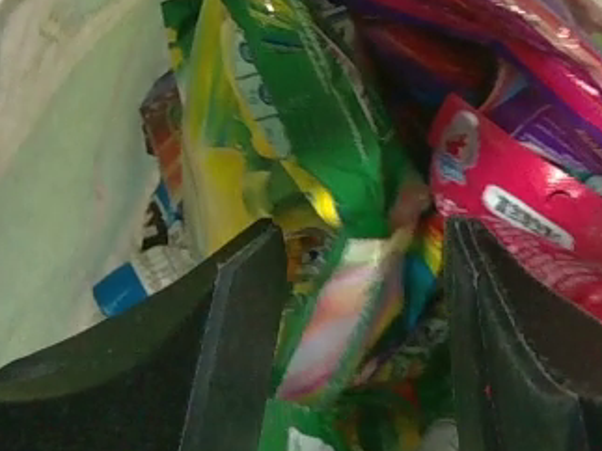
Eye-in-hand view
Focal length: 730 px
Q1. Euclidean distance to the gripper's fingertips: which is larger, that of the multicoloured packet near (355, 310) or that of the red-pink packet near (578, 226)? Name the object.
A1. red-pink packet

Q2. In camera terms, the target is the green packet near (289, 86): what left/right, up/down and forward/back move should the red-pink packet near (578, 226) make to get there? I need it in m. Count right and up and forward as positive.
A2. (-0.06, 0.03, -0.02)

